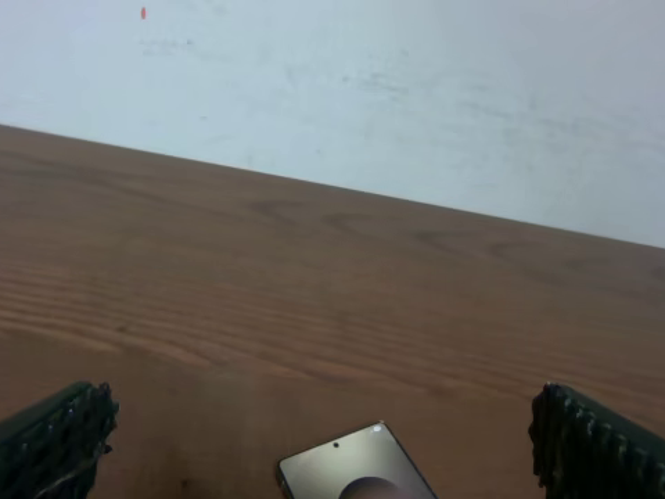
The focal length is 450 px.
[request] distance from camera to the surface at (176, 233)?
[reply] I'd say 44.9cm.
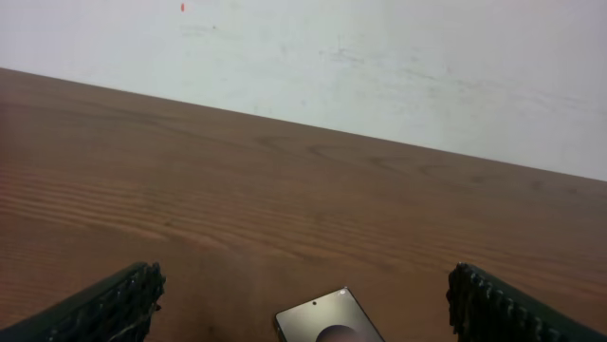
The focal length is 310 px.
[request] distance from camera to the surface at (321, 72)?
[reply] I'd say 58.0cm.
